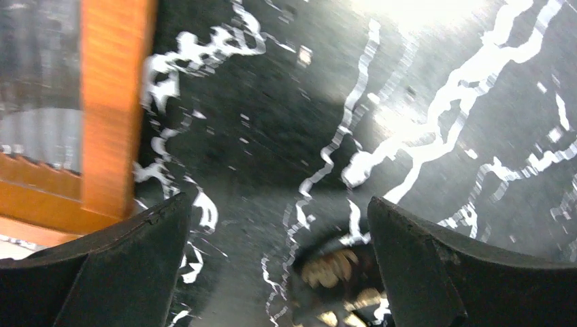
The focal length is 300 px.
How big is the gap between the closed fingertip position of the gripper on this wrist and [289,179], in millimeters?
15

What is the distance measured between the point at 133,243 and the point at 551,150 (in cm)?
19.2

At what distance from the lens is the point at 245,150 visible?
0.150m

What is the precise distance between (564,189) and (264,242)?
0.553ft

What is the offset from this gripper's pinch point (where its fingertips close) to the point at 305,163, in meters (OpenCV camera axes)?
(0.014, -0.019, 0.004)

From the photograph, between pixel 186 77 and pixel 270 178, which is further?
pixel 270 178

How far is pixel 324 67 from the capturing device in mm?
129

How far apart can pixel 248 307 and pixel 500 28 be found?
0.218 metres

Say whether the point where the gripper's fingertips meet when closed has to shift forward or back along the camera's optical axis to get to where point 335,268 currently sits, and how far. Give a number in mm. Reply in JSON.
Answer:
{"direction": "forward", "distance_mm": 26}

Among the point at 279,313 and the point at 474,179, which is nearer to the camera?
the point at 474,179

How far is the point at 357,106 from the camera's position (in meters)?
0.137

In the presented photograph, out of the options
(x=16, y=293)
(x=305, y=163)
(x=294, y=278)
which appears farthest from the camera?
(x=294, y=278)

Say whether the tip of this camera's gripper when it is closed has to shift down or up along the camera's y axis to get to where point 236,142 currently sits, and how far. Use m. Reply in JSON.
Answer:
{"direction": "up", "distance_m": 0.030}

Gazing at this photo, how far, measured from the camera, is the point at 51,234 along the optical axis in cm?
13.4

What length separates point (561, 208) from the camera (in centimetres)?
16.3

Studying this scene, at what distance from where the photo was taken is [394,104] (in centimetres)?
13.6

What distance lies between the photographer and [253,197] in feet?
0.542

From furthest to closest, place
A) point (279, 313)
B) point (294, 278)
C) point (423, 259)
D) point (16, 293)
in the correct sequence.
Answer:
point (279, 313) > point (294, 278) > point (423, 259) > point (16, 293)

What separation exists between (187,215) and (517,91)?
164 millimetres

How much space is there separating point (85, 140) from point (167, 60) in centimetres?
4.9

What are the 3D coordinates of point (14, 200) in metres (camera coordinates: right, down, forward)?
(-0.128, 0.016, 0.138)

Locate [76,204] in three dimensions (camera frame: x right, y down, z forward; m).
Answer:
(-0.103, 0.019, 0.144)

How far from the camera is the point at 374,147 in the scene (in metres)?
0.148

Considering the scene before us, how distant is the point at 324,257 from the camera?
0.597ft

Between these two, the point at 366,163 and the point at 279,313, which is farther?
the point at 279,313

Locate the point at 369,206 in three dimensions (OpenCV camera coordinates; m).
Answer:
(0.043, 0.020, 0.147)
